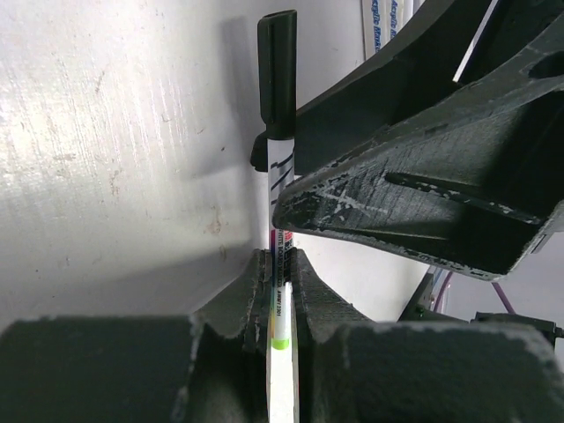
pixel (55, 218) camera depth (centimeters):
8.3
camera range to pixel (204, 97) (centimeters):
11.5
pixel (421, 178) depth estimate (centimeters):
10.1
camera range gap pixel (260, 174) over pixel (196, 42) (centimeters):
3.6
